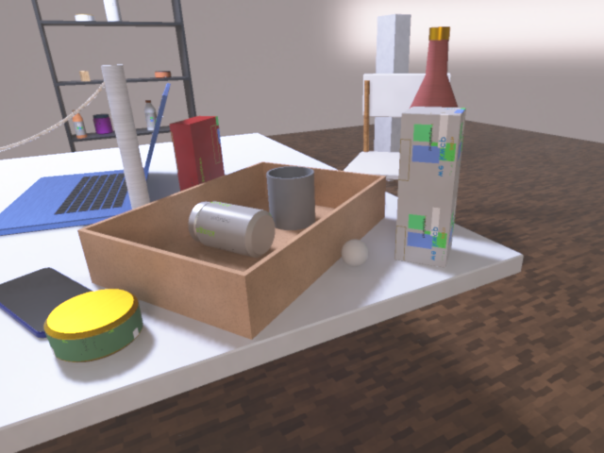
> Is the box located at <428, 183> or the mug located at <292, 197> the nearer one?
the box
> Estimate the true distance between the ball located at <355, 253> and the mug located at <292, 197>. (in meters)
0.167 meters
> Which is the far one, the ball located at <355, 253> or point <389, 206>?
point <389, 206>
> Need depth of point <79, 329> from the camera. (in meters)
0.403 meters
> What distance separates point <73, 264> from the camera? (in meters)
0.610 meters
